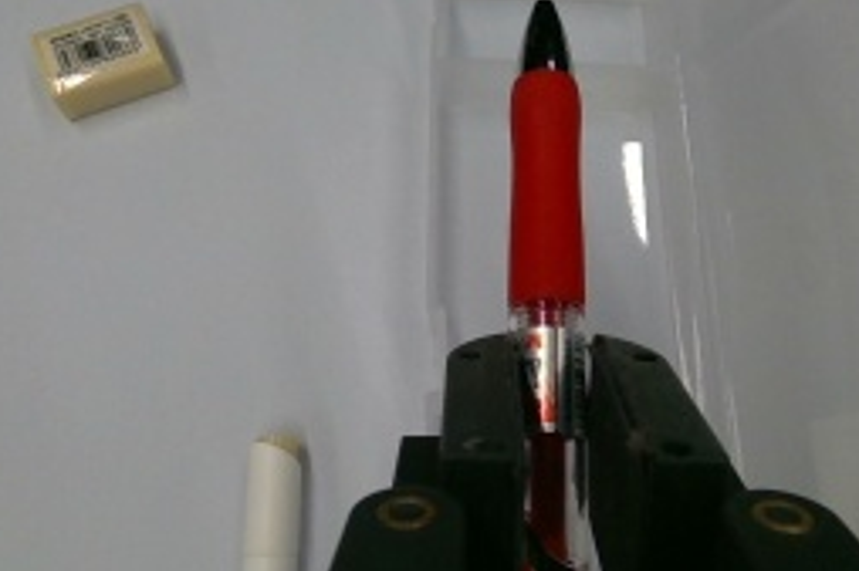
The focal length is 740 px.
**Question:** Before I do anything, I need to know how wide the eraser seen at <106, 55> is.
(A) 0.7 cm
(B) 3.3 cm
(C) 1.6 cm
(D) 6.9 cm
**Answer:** B

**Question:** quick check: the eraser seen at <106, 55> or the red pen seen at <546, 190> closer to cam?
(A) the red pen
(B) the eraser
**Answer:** A

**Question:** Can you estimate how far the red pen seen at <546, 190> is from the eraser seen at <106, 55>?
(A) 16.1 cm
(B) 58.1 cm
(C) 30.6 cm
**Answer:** A

